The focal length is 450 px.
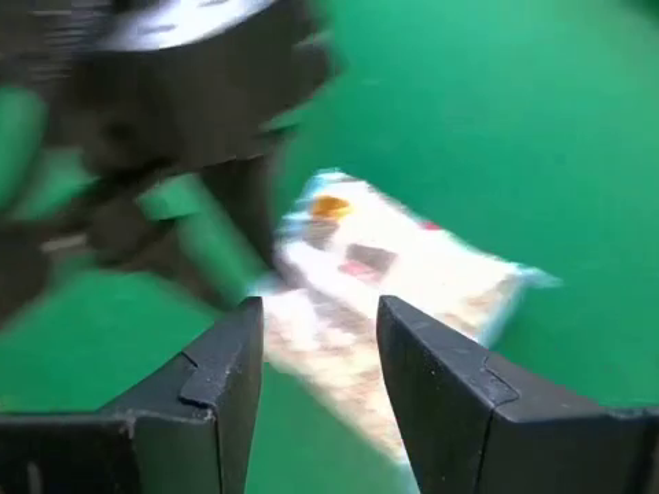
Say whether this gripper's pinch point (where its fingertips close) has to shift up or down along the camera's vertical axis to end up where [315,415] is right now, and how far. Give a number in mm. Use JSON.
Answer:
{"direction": "down", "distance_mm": 81}

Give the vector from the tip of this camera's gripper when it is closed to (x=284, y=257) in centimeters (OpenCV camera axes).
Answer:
(-2.4, -1.3, 12.6)

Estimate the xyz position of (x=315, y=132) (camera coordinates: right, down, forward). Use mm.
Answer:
(-11, -81, 316)

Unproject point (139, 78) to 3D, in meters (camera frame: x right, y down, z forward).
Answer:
(-0.056, -0.049, 0.126)

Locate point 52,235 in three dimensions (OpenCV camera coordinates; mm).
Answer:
(-87, -4, 132)

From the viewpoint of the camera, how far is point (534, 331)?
9.40 inches

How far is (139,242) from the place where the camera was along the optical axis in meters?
0.156

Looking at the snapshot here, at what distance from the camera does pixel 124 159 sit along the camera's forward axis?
0.487 ft

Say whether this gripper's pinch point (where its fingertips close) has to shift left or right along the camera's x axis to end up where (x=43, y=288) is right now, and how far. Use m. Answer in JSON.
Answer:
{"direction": "left", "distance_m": 0.088}

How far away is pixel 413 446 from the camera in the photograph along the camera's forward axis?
0.087 meters

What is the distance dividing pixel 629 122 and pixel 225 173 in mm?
214

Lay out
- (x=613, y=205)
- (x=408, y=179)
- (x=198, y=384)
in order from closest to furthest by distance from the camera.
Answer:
(x=198, y=384) → (x=613, y=205) → (x=408, y=179)

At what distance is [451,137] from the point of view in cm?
28.1

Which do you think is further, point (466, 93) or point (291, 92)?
point (466, 93)

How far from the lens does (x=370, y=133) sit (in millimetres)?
301

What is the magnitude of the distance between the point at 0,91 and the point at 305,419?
49.6cm

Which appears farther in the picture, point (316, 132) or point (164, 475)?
point (316, 132)

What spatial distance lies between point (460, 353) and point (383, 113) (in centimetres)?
24.9

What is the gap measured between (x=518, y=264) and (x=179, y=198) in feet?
0.787

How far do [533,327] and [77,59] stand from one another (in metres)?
0.235

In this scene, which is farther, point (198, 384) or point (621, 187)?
point (621, 187)

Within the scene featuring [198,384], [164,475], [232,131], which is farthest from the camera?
[232,131]

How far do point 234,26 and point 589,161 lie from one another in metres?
0.213

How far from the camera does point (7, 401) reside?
0.353 metres

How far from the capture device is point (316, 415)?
264 millimetres

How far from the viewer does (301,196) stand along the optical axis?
0.306 meters

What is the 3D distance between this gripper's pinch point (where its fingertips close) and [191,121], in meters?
0.070
